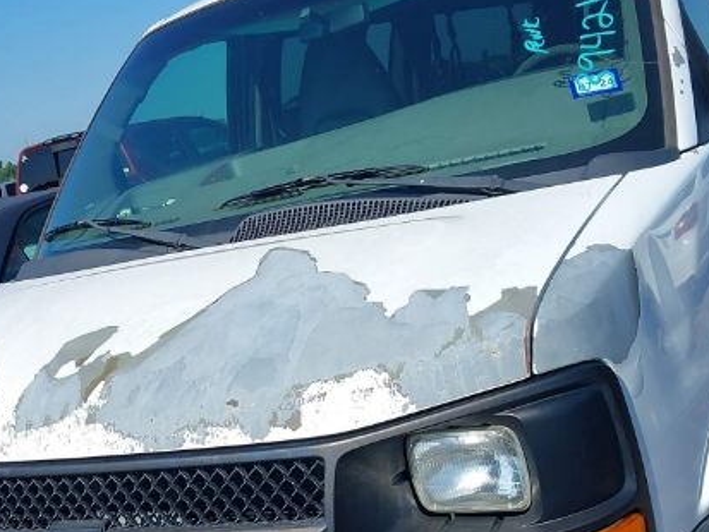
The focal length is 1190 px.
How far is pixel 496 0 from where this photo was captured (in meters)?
3.23

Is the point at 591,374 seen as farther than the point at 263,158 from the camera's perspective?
No

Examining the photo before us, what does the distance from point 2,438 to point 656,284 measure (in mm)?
1334

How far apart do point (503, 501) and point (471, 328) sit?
0.30 m

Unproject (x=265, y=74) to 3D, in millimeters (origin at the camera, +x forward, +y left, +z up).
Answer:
(3666, 275, 586)

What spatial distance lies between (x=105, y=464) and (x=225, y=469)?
0.26 meters

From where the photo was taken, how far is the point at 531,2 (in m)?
3.17

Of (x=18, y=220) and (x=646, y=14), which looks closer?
(x=646, y=14)

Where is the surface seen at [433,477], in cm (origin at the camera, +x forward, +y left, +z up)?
(204, -14, -36)

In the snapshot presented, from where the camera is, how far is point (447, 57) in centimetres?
320

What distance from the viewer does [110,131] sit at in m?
3.93

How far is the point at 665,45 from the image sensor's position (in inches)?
115

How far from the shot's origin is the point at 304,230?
9.28 ft

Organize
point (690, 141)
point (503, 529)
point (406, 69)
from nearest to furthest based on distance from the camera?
point (503, 529), point (690, 141), point (406, 69)

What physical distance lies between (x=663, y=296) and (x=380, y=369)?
629mm

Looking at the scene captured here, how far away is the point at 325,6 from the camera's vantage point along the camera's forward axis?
3.59 metres

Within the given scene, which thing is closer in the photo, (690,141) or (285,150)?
(690,141)

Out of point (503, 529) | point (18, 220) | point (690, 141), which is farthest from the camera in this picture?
point (18, 220)

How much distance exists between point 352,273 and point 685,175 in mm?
790

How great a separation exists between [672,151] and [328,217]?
80 centimetres

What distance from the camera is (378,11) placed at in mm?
3446

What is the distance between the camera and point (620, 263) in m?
2.22

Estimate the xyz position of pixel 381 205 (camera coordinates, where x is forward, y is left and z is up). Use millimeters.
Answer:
(2813, -64, 143)
